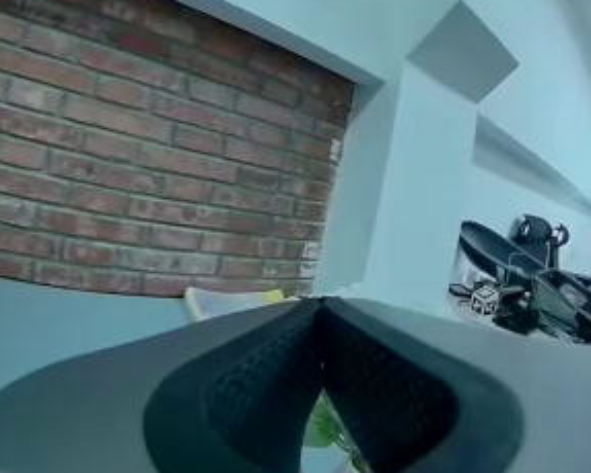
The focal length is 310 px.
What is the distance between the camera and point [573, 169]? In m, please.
1.857 metres.

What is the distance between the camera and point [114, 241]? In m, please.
0.651 metres.

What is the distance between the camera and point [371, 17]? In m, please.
0.663 metres.

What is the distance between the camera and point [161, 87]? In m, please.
0.600 metres.

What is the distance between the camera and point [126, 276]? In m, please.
0.687 metres.

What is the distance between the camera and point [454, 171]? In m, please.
0.896 metres.

